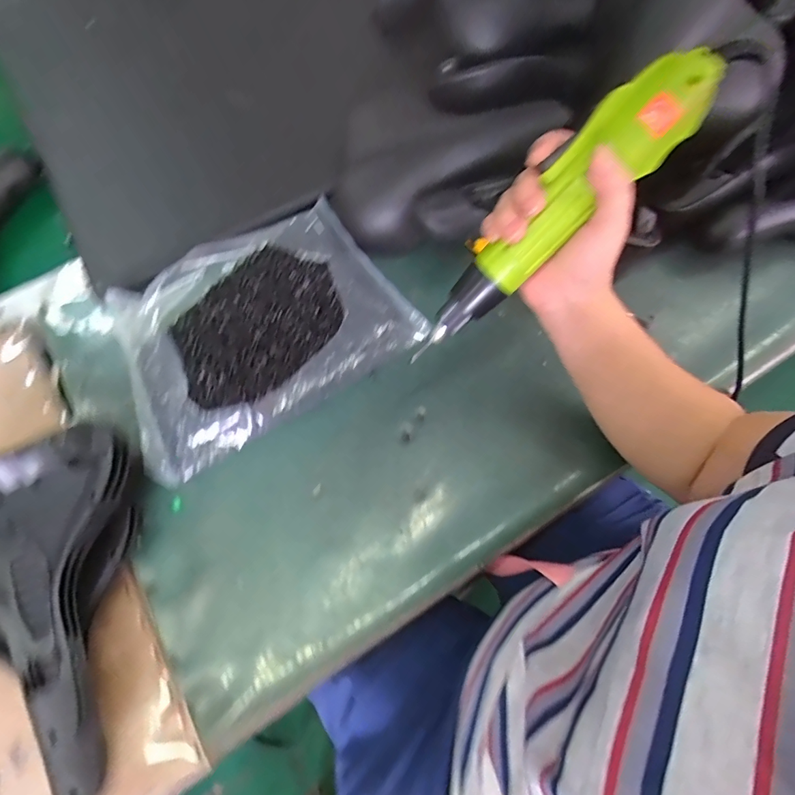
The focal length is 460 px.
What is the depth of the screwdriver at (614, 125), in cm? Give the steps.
Edge pixels: (412, 359), (725, 61)
True span across the line of sight ≈ 30.1 cm
Apparent span = sqrt((725 - 412)^2 + (359 - 61)^2) = 432 px
Distance = focal length * true span / apparent span = 460 * 30.1 / 432 = 32.1 cm
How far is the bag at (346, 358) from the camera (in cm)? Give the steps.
Edge pixels: (148, 469), (417, 310)
True span across the line of sight ≈ 33.6 cm
Apparent span = sqrt((417 - 148)^2 + (469 - 310)^2) = 312 px
Distance = focal length * true span / apparent span = 460 * 33.6 / 312 = 49.5 cm
